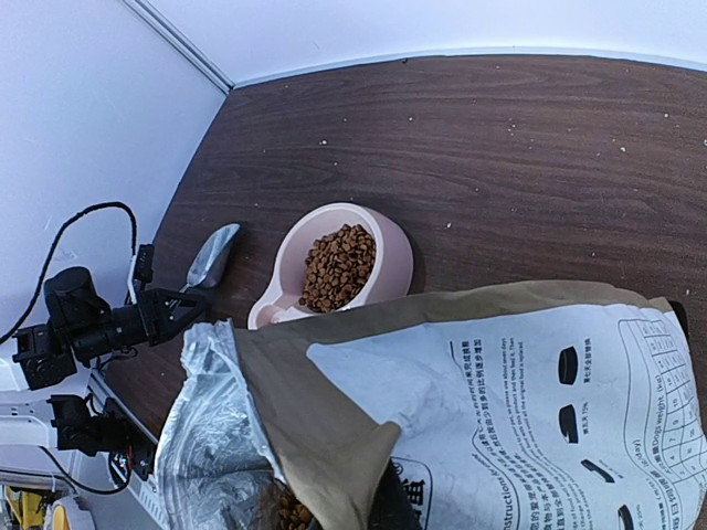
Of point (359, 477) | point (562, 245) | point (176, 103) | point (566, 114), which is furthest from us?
point (176, 103)

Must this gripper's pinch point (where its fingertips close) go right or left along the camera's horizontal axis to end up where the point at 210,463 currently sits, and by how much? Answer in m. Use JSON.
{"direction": "left", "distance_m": 0.051}

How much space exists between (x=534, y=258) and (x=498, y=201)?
0.078m

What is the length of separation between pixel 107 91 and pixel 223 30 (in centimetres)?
26.8

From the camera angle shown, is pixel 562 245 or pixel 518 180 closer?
pixel 562 245

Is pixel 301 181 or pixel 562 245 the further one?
pixel 301 181

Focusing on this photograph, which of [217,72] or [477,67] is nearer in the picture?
[477,67]

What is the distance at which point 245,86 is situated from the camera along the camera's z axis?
755 millimetres

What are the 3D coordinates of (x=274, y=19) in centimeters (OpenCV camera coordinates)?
(-15.4, -44.2, 57.0)

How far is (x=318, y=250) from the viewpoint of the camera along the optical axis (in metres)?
0.438

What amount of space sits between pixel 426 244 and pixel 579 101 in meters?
0.271

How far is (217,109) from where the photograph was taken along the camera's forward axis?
816mm

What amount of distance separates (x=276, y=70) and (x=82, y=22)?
43.7cm

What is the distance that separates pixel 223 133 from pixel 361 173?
0.389 meters

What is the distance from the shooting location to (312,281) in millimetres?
416

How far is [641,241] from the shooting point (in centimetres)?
29.8

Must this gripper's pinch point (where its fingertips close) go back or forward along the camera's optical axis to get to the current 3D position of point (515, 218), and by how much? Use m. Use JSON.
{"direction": "forward", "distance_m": 0.280}

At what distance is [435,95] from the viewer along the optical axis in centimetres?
48.7

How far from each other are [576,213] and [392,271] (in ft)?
0.666

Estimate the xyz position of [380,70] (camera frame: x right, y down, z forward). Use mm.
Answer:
(35, -318, 562)

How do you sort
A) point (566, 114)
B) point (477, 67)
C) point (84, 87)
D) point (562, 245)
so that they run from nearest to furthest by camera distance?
point (562, 245) < point (566, 114) < point (477, 67) < point (84, 87)

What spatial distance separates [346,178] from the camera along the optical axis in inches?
19.73

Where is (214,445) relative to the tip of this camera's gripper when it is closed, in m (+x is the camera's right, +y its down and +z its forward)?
(-0.049, 0.005, 0.015)

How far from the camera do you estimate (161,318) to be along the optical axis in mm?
450

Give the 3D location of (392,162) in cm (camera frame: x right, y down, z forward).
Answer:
(4.4, -13.0, 47.5)

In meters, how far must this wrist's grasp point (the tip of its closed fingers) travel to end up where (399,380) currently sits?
0.039

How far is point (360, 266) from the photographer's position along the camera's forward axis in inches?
15.54
